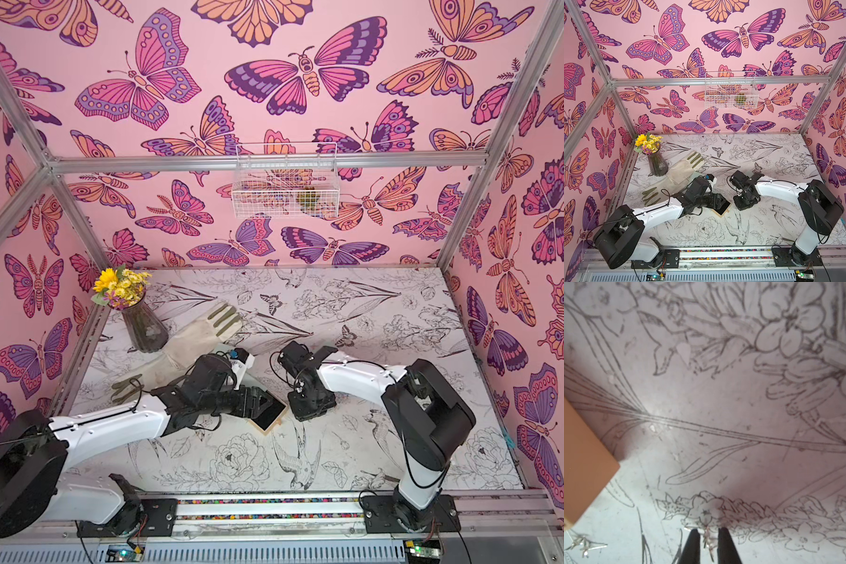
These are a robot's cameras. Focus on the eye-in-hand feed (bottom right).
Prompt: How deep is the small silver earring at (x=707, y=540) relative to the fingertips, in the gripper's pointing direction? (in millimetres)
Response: 9 millimetres

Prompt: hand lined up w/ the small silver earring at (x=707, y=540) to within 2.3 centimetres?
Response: Yes

